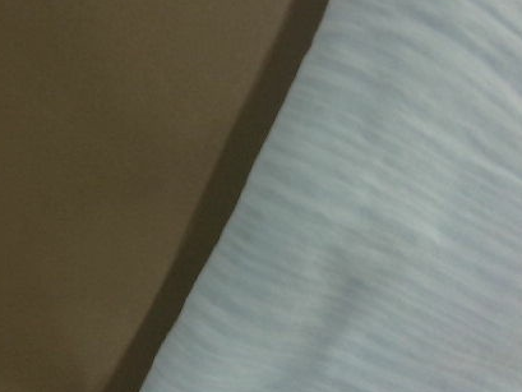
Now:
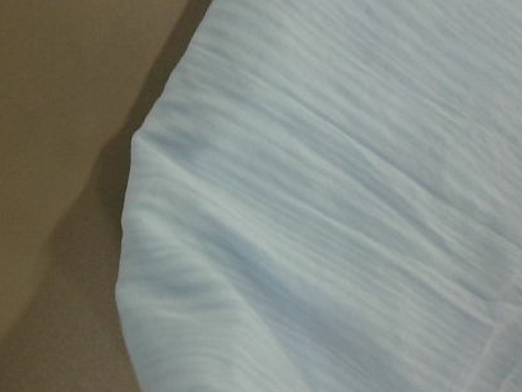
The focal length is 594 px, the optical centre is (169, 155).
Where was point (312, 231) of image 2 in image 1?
[511, 207]
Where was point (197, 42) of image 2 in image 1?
out of view
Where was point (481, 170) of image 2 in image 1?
out of view
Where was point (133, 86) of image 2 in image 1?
[273, 17]
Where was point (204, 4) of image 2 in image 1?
out of view
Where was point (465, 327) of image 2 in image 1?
out of view
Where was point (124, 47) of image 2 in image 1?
out of view
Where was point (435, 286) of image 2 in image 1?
out of view
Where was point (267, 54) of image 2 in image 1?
out of view
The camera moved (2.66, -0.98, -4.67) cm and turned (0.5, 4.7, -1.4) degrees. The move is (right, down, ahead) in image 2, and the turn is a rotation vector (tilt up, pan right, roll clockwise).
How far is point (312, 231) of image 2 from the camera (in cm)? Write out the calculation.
Same point in image 1: (511, 207)
Lens distortion: small
Without the rotation = (511, 207) rotated by (-0.5, -4.7, 1.4) degrees = (448, 217)
Parallax in x = 448 - 312 = 136 px
Pixels from centre = 448 - 169 = 279 px
Depth = (focal length · move right - pixels from centre · move ahead) / parallax = (594 · 2.66 - 279 · (-4.67)) / 136 = (1580.04 - (-1302.93)) / 136 = 2882.97 / 136 = 21.2 cm
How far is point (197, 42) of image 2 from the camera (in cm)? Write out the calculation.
Same point in image 1: out of view, so can't triangulate
Depth by eye ≈ 19.4 cm
